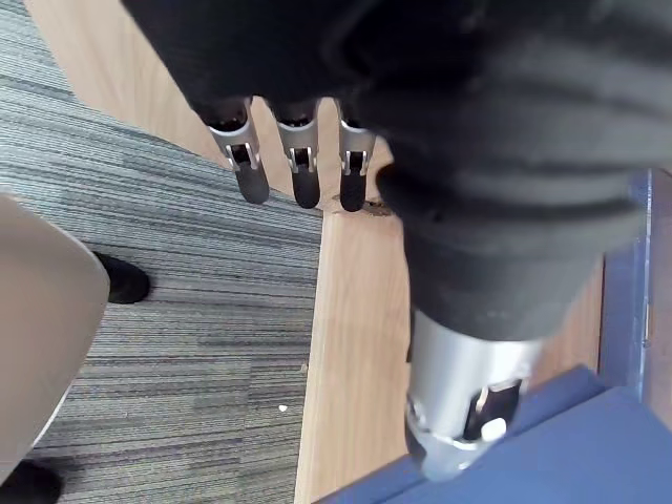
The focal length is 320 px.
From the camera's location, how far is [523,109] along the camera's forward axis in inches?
1.44

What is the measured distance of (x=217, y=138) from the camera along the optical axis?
0.124m

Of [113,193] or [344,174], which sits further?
[113,193]

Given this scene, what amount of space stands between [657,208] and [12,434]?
0.492 meters

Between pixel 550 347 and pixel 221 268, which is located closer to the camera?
pixel 550 347

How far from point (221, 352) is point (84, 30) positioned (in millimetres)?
489

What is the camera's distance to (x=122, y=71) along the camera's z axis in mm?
351

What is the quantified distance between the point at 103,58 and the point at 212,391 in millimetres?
518

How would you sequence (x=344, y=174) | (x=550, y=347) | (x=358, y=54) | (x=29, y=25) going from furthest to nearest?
1. (x=29, y=25)
2. (x=550, y=347)
3. (x=344, y=174)
4. (x=358, y=54)

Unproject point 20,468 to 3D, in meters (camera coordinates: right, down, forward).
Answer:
(-0.475, 0.304, 0.452)

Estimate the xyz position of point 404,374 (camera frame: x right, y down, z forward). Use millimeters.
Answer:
(129, 248, 696)

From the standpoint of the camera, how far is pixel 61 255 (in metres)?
0.191

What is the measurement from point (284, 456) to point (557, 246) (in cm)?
73.6

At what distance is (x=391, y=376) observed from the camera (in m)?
0.683

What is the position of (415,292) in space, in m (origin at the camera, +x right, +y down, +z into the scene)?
(0.013, 0.006, 0.061)

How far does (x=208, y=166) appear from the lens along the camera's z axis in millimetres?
596

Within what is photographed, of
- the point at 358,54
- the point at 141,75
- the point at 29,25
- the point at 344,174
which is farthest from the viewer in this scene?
the point at 29,25

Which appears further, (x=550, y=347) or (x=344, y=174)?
(x=550, y=347)

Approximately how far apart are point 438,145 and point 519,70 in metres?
0.012

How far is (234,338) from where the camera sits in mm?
608

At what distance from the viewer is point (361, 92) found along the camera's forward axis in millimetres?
51

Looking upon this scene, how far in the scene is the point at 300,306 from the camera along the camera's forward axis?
2.198ft

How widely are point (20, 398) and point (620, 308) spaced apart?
45.7 centimetres
